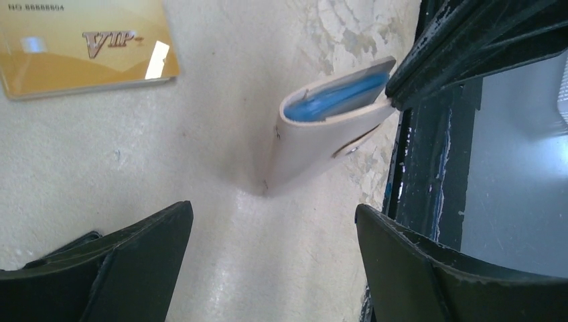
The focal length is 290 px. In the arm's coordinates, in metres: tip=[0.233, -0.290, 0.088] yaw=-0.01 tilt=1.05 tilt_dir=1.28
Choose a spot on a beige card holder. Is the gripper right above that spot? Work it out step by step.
Beige card holder: pixel (312, 144)
Going straight down, the gripper lands at: (230, 208)
Offset right in the picture ≈ 0.012 m
Offset up in the picture ≈ 0.032 m
Picture right, in the arm's axes = (cos(yaw), sin(yaw)) = (cos(-0.01), sin(-0.01)) = (1.000, -0.010)
Picture up, in the arm's axes = (-sin(yaw), cos(yaw)) = (0.010, 1.000)
Move = offset right × picture right + offset up × picture up = 0.012 × (1.000, -0.010) + 0.032 × (0.010, 1.000) = (0.012, 0.032) m
Goal = tip + move = (0.233, -0.290) + (0.012, 0.032) = (0.245, -0.258) m
Distance to move = √(0.012² + 0.032²) = 0.034 m
Lined up (within 0.02 m)? 0.034 ≥ 0.02, so no
